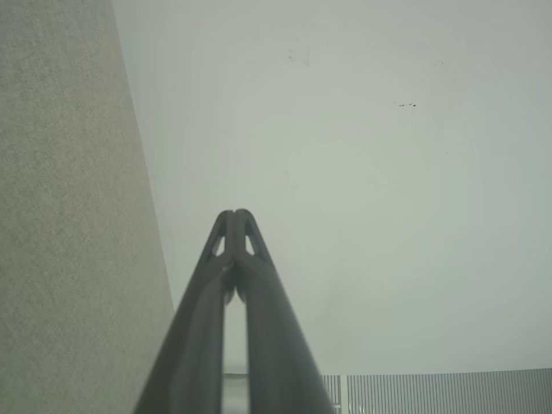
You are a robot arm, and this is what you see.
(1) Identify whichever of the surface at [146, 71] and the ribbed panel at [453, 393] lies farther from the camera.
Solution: The ribbed panel at [453, 393].
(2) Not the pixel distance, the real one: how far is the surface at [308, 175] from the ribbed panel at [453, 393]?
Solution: 96.0 centimetres.
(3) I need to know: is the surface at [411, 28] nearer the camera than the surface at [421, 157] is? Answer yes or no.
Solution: Yes.
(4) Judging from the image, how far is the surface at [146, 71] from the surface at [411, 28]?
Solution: 48.8 centimetres.
